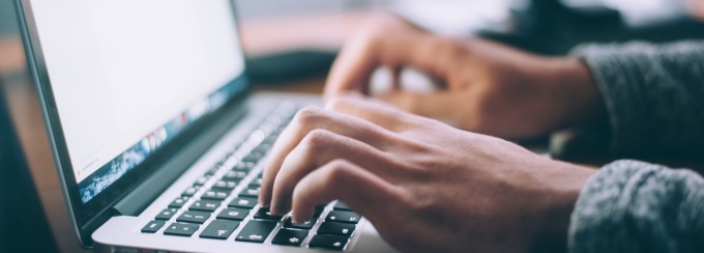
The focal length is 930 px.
The depth gap between the spot at 430,206 and the farther spot at 588,91 is 21cm.
Of the pair the spot at 291,64 and the laptop hinge seen at 178,162, the one farther out is the spot at 291,64.
The range from the camera to the spot at 115,150 is 63cm.
The segment joining the spot at 291,64 and the laptop hinge seen at 178,162 has a length of 33cm.
The spot at 115,150 and the spot at 430,206 are 22cm apart.
